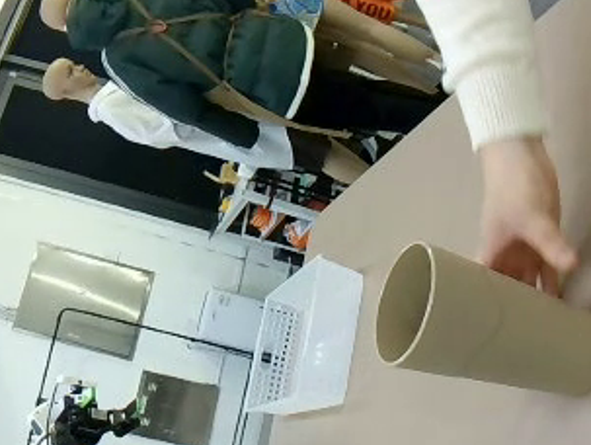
[INFO] foreground pick, the point at x=576, y=301 vs the point at x=240, y=75: The point at x=576, y=301.
[INFO] deeper object, the point at x=558, y=41 vs the point at x=250, y=127: The point at x=250, y=127.
[INFO] distance from camera to the point at x=426, y=88: 266 centimeters.
[INFO] the point at x=162, y=129 camera depth: 236 centimeters.
[INFO] est. distance the point at x=250, y=127 to the point at x=576, y=301: 196 centimeters.
[INFO] depth of the point at x=449, y=32: 54 centimeters.
[INFO] true distance the point at x=240, y=75 to the point at x=162, y=129: 37 centimeters.
